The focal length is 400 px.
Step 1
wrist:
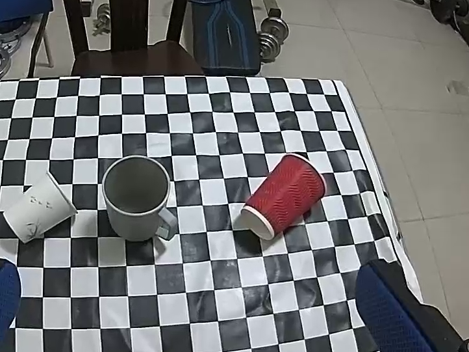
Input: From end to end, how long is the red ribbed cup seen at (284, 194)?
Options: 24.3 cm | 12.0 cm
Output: 12.0 cm
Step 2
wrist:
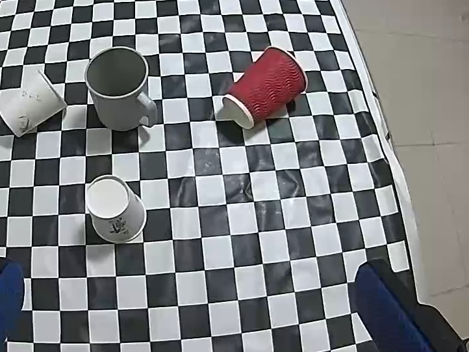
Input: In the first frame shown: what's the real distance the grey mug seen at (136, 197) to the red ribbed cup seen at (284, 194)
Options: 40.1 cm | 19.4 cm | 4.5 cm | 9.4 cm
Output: 19.4 cm
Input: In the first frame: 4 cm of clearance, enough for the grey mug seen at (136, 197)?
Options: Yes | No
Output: No
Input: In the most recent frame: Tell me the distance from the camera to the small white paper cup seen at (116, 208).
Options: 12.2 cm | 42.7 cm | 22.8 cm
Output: 42.7 cm
